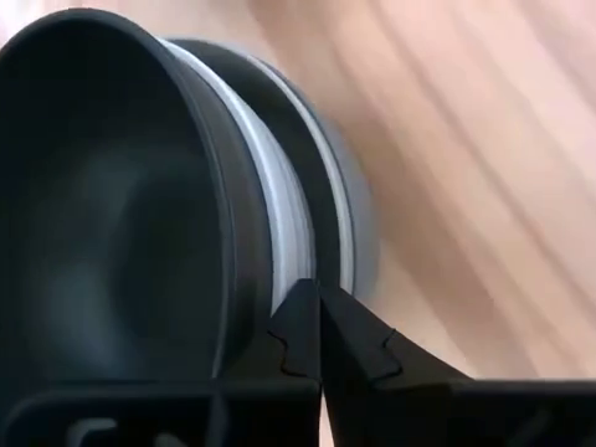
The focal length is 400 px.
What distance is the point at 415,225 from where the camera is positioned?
0.173 metres

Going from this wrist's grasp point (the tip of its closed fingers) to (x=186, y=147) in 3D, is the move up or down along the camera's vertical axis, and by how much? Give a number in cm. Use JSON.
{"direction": "up", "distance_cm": 4.9}

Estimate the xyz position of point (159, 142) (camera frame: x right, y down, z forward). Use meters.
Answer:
(-0.055, -0.032, 0.159)

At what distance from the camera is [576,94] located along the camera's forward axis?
0.144 meters

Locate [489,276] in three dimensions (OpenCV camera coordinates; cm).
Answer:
(7.4, 2.0, 15.8)

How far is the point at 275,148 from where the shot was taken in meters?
0.125

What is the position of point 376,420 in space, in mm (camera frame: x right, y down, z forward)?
(12, 30, 61)

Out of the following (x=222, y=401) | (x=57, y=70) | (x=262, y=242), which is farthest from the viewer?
(x=57, y=70)

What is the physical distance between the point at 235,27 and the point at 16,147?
130mm

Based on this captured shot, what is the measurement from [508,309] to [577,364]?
0.027m

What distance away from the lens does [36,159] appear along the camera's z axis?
15.7 centimetres

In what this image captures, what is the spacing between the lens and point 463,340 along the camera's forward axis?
16.3 cm

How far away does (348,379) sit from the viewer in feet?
0.243

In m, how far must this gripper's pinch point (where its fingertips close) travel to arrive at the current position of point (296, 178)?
0.040

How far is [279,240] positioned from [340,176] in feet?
0.124

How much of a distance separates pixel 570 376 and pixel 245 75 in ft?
0.516

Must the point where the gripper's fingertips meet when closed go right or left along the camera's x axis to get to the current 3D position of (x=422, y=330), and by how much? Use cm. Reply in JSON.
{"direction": "right", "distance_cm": 4.5}

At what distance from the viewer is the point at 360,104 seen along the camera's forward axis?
185 mm

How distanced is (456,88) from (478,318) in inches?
3.61

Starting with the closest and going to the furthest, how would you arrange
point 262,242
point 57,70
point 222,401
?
point 222,401, point 262,242, point 57,70

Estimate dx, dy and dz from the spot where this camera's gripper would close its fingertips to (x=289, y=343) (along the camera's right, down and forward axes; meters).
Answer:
(-0.008, 0.001, -0.040)

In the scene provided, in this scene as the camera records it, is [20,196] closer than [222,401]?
No

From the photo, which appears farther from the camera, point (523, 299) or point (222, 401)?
point (523, 299)

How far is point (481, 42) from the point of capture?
0.160m

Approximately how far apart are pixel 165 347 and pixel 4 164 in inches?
3.77

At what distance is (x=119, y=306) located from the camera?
16.7cm
